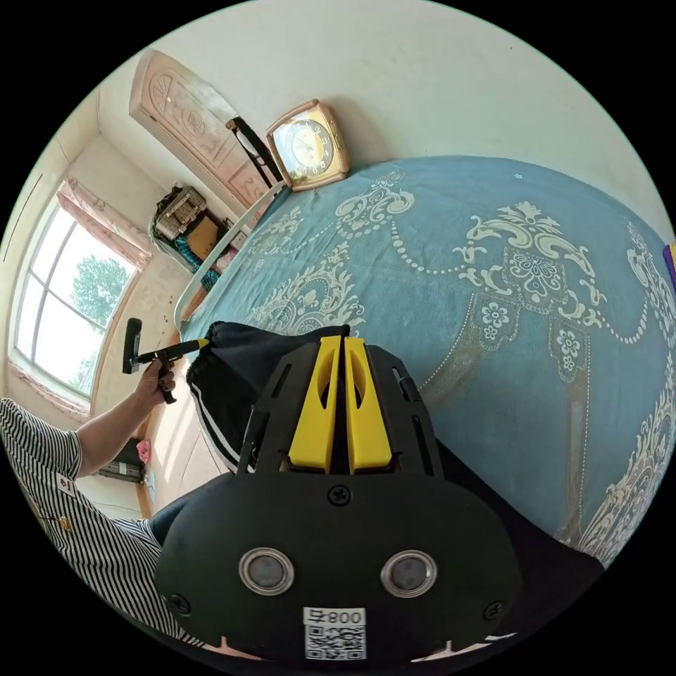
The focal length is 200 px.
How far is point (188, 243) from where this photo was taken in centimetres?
158.9

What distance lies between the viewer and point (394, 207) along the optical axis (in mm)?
408

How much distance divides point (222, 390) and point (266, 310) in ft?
0.700

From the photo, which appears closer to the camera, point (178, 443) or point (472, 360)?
point (472, 360)

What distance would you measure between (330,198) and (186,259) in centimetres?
209.0

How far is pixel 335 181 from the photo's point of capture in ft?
2.134

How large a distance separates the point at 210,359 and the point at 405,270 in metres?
0.455

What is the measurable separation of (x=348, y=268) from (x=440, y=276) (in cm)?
18.3

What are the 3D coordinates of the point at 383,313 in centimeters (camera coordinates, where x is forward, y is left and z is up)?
(30.4, -7.0, 4.5)

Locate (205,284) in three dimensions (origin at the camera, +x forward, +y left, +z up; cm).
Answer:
(212.5, 170.6, 74.5)

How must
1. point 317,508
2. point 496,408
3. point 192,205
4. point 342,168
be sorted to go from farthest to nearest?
point 192,205, point 342,168, point 496,408, point 317,508

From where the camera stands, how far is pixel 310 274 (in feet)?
1.448

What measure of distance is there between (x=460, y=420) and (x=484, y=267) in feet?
0.762

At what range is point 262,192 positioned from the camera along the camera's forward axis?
1214mm

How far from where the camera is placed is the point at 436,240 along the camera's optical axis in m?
0.312

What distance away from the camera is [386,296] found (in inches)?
12.40

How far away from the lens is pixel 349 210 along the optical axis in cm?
49.5

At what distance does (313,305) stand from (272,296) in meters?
0.156

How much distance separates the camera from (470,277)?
0.831 ft

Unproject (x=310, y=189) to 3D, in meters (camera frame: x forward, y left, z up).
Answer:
(0.737, 0.133, 0.700)

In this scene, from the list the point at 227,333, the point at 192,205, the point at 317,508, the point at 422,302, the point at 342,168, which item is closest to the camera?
the point at 317,508

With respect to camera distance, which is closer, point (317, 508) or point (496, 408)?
point (317, 508)
